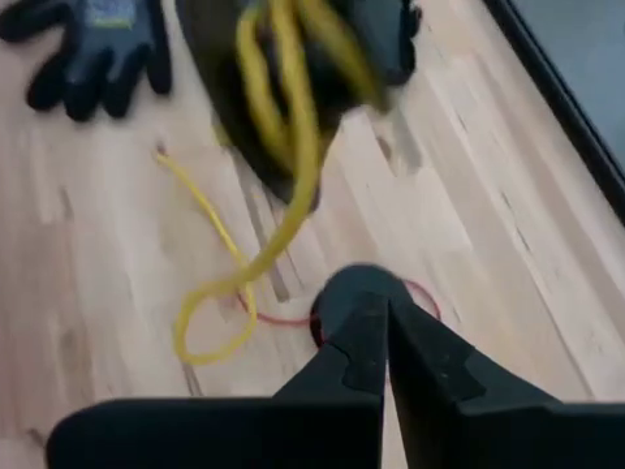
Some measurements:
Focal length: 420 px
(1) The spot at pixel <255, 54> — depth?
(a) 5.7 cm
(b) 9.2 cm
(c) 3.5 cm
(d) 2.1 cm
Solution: b
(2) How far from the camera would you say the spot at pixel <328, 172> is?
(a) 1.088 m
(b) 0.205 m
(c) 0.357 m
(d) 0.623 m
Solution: c
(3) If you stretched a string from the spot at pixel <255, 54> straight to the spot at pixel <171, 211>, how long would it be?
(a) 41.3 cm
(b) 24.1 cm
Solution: b
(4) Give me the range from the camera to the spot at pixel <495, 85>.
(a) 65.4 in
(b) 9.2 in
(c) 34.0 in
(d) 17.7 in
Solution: d
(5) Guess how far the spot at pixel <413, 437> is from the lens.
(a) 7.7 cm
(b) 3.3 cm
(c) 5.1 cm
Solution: a
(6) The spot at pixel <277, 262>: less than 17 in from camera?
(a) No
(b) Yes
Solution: b
